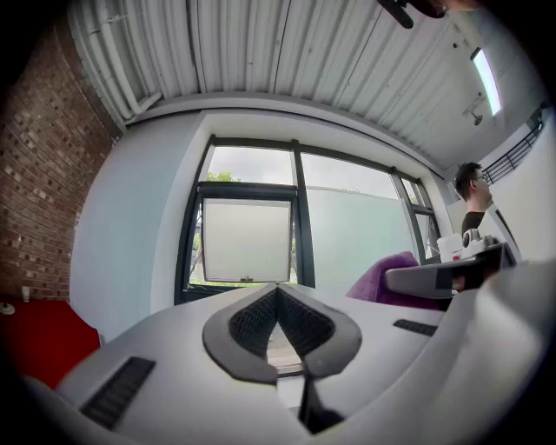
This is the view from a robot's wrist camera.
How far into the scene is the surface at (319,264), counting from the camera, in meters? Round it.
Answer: I'd estimate 0.99 m.
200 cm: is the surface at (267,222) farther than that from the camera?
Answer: Nope.
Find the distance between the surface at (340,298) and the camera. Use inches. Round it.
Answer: It's 3 in away.
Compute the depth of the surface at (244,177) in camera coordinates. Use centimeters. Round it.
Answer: The depth is 120 cm.
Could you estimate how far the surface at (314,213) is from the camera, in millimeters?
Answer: It's about 1131 mm away.
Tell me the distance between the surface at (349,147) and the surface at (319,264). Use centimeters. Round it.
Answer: Roughly 145 cm in a straight line.
